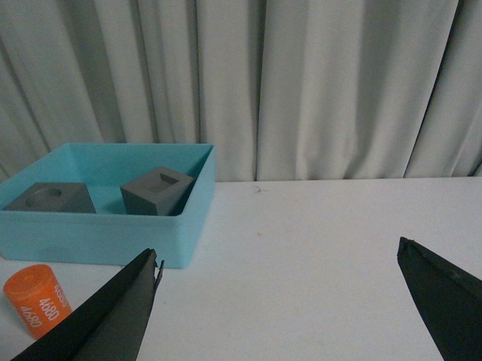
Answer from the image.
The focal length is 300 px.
Compute the distance along the gripper's forward axis from the finger tips to the square-recess cube at column 154, row 193. Reply in plain English.
12.8 in along the approach axis.
Compute the distance along the gripper's forward axis from the finger tips to the cylinder. Reply in plain English.
5.5 in along the approach axis.
The square-recess cube at column 154, row 193, left or right of the fingertips, and how much? Reply in plain English.
Something like 5.7 in to the left.
